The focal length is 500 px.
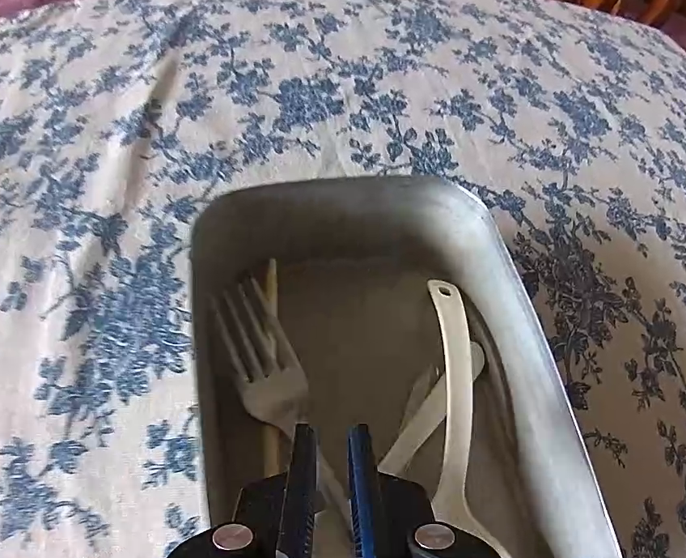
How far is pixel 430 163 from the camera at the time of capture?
30.4cm

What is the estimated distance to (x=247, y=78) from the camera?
13.76 inches

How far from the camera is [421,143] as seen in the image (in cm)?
31.6

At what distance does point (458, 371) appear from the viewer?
0.192 metres

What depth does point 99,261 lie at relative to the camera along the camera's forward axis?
23.8cm

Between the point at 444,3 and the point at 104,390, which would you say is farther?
the point at 444,3

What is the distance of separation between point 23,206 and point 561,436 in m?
0.307

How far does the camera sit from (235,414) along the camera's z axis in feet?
0.628

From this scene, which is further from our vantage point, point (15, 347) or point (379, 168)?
point (379, 168)

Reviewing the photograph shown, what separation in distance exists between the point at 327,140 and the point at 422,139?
0.064 metres

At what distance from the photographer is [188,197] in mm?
270

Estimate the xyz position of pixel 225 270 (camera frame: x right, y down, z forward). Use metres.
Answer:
(-0.050, -0.004, 0.210)

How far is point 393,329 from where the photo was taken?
22.6cm

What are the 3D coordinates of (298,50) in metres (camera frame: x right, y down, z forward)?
(-0.035, -0.190, 0.381)

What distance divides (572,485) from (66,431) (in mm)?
201

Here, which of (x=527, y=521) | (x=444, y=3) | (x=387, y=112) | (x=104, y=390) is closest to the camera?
(x=527, y=521)

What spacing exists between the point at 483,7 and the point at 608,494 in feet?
1.679

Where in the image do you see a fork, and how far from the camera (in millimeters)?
(265, 357), 200 millimeters
